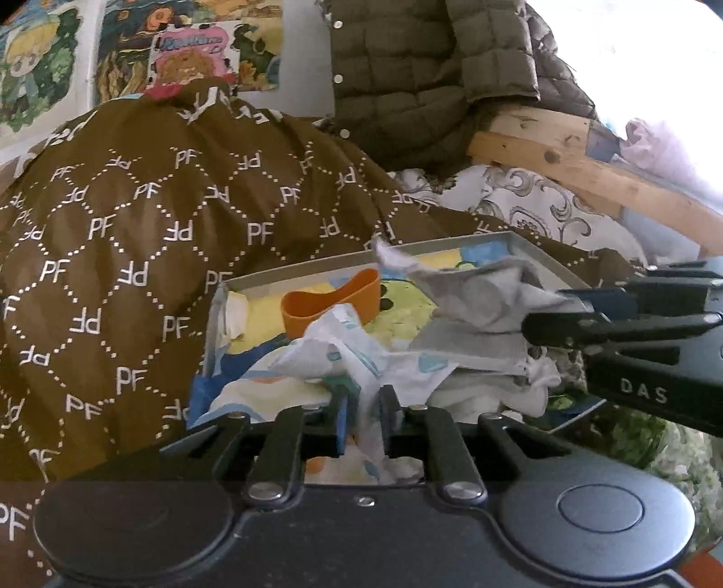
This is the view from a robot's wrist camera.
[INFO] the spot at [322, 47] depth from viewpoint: 77.1 centimeters.
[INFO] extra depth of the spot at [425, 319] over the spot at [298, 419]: 22.2 centimeters.
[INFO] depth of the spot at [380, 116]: 58.6 centimeters.
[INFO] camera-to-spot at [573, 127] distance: 43.2 centimeters.
